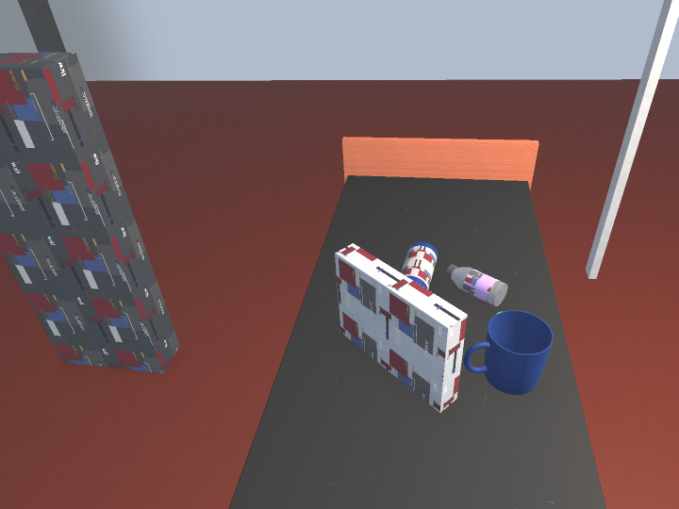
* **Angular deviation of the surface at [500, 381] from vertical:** 5 degrees
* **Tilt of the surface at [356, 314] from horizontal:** 90 degrees
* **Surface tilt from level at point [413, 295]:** 0 degrees
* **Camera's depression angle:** 36 degrees
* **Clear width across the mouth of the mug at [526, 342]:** 9.5 centimeters
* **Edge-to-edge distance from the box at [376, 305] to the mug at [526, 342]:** 3.1 centimeters
